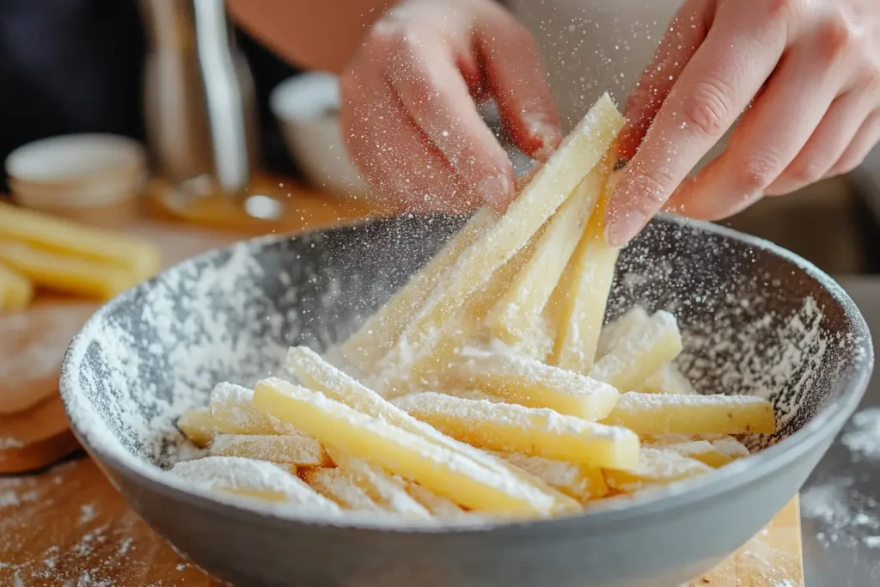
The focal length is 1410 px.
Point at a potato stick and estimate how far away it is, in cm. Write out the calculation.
Position in the image: (399, 452)
Endpoints: (256, 389), (552, 513)
Span in the image = √((552 − 256)² + (513 − 389)²) = 321 px
Actual span ≈ 9.0 cm
Depth = focal length × actual span / span in the image = 1410 × 9.0 / 321 = 39.5 cm
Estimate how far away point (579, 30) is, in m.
0.48
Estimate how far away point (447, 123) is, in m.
0.47
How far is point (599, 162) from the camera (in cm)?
47.7
